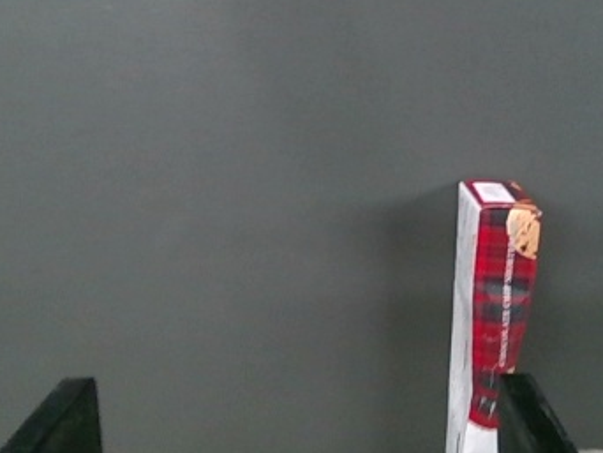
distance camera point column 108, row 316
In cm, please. roughly 53.2 cm
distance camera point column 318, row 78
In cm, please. roughly 48.4 cm
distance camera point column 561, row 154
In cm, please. roughly 49.7 cm
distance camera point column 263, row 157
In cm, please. roughly 49.9 cm
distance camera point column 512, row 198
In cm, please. roughly 43.2 cm
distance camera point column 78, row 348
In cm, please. roughly 53.8 cm
